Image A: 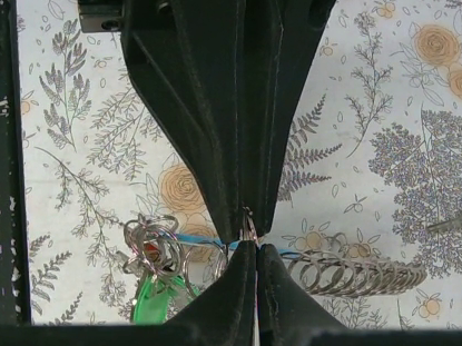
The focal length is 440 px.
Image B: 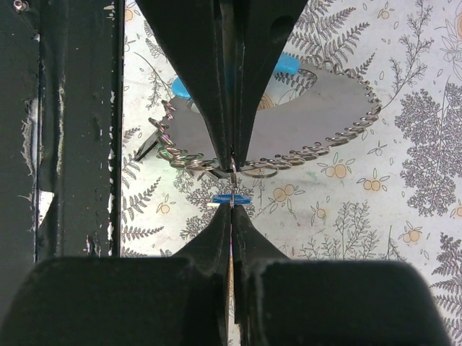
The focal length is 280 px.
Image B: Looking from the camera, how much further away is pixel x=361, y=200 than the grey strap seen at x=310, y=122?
~7.8 cm.

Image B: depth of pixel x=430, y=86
~26.6 cm.

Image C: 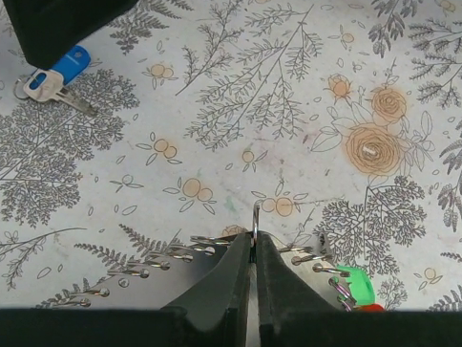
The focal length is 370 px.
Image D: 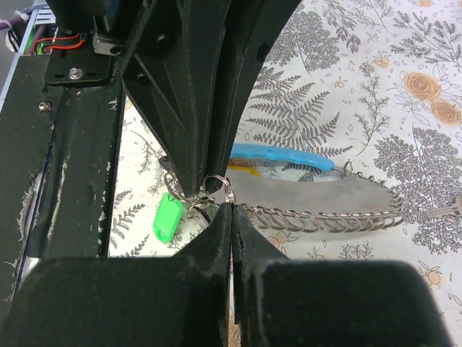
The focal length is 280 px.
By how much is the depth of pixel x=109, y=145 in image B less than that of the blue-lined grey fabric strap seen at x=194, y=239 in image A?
5.7 cm.

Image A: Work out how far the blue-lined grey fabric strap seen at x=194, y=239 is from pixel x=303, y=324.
~22.4 cm.

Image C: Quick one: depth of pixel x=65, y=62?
~27.3 cm.

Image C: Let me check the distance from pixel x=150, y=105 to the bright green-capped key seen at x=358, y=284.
~18.0 cm.

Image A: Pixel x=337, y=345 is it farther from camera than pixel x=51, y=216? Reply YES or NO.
NO.

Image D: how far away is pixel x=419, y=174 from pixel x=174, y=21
~25.8 cm.

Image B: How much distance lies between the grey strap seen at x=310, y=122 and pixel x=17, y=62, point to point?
~24.4 cm.

